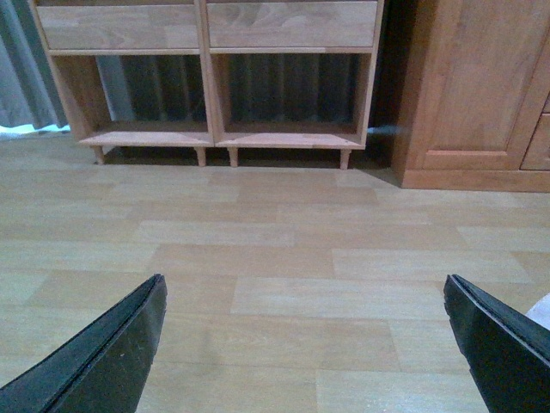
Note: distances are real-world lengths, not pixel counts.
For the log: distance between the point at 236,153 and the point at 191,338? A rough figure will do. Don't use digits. eighty-seven centimetres
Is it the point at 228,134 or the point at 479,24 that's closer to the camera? the point at 479,24
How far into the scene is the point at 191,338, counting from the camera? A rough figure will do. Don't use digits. seventy centimetres
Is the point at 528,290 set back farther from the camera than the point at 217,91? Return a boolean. false
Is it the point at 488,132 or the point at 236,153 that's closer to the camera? the point at 488,132
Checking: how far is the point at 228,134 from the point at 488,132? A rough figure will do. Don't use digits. ninety-nine centimetres
